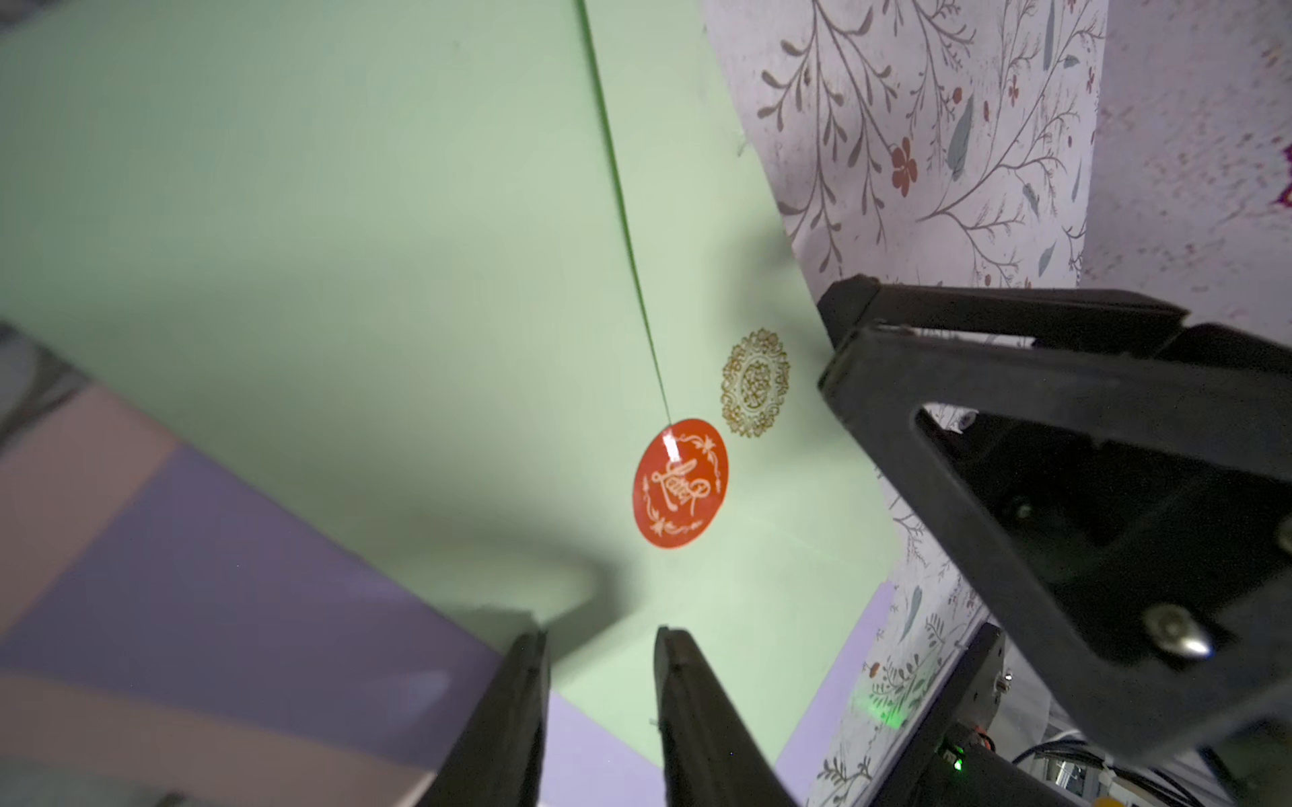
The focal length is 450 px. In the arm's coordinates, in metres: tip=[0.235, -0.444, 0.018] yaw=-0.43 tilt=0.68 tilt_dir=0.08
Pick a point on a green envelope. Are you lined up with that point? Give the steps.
Green envelope: pixel (350, 244)
Where the gripper would land if it went straight down: (613, 652)
Error right in the picture ≈ -0.043 m
Error up in the picture ≈ 0.074 m
Picture right, in the arm's axes = (cos(yaw), sin(yaw)) = (cos(-0.43), sin(-0.43)) = (0.909, -0.417)
Picture up, in the arm's axes = (-sin(yaw), cos(yaw)) = (0.417, 0.909)
Move = error right × picture right + error up × picture up = -0.043 × (0.909, -0.417) + 0.074 × (0.417, 0.909) = (-0.008, 0.085) m
New position = tip + move = (0.235, -0.444) + (-0.008, 0.085) = (0.227, -0.359) m
Distance to move = √((-0.008)² + 0.085²) = 0.085 m
Lined up (within 0.02 m)? 0.085 ≥ 0.02, so no
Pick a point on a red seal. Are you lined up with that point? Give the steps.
Red seal: pixel (682, 483)
Where the gripper would land if it went straight down: (613, 652)
Error right in the picture ≈ 0.017 m
Error up in the picture ≈ 0.032 m
Picture right, in the arm's axes = (cos(yaw), sin(yaw)) = (cos(-0.43), sin(-0.43)) = (0.909, -0.417)
Picture up, in the arm's axes = (-sin(yaw), cos(yaw)) = (0.417, 0.909)
Move = error right × picture right + error up × picture up = 0.017 × (0.909, -0.417) + 0.032 × (0.417, 0.909) = (0.029, 0.022) m
New position = tip + move = (0.235, -0.444) + (0.029, 0.022) = (0.264, -0.422) m
Distance to move = √(0.029² + 0.022²) = 0.036 m
Lined up (within 0.02 m)? 0.036 ≥ 0.02, so no
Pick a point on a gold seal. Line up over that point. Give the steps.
Gold seal: pixel (754, 382)
Where the gripper would land if it went straight down: (613, 652)
Error right in the picture ≈ 0.039 m
Error up in the picture ≈ 0.051 m
Picture right, in the arm's axes = (cos(yaw), sin(yaw)) = (cos(-0.43), sin(-0.43)) = (0.909, -0.417)
Picture up, in the arm's axes = (-sin(yaw), cos(yaw)) = (0.417, 0.909)
Move = error right × picture right + error up × picture up = 0.039 × (0.909, -0.417) + 0.051 × (0.417, 0.909) = (0.057, 0.030) m
New position = tip + move = (0.235, -0.444) + (0.057, 0.030) = (0.292, -0.414) m
Distance to move = √(0.057² + 0.030²) = 0.064 m
Lined up before moving (within 0.02 m)? 0.064 ≥ 0.02, so no
